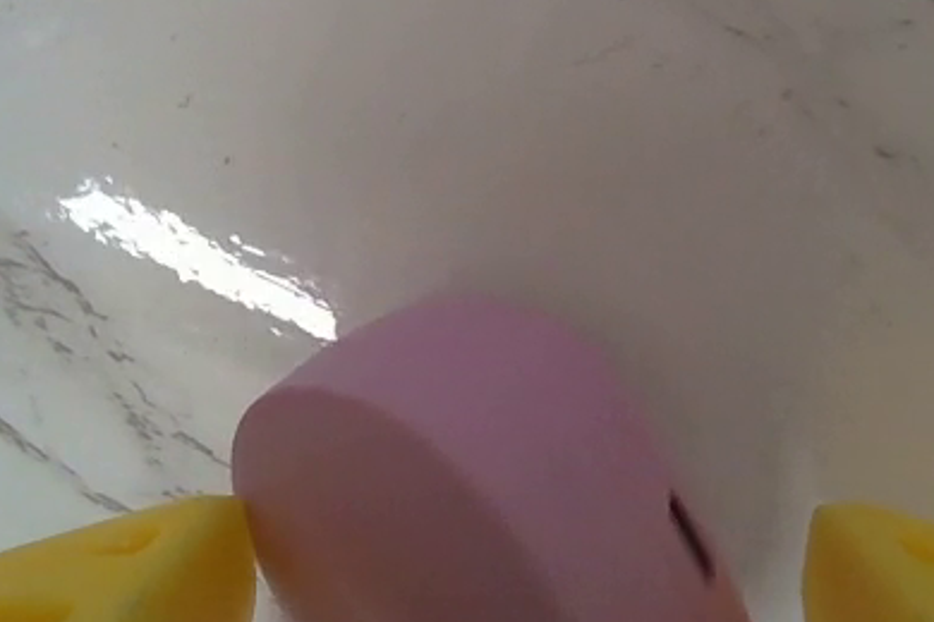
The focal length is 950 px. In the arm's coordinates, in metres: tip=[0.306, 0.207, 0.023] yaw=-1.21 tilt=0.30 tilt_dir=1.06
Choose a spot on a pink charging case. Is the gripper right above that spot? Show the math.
Pink charging case: pixel (501, 558)
Where the gripper would land: (528, 540)
Error right in the picture ~ 0.001 m
Error up in the picture ~ 0.007 m
Picture right, in the arm's axes = (cos(yaw), sin(yaw)) = (cos(-1.21), sin(-1.21)) = (0.353, -0.936)
Picture up, in the arm's axes = (-sin(yaw), cos(yaw)) = (0.936, 0.353)
Move = error right * picture right + error up * picture up = 0.001 * (0.353, -0.936) + 0.007 * (0.936, 0.353) = (0.007, 0.002) m
Goal = tip + move = (0.306, 0.207) + (0.007, 0.002) = (0.313, 0.209) m
Length of the move = sqrt(0.007**2 + 0.002**2) = 0.007 m
Lined up (within 0.02 m)? 0.007 < 0.02, so yes
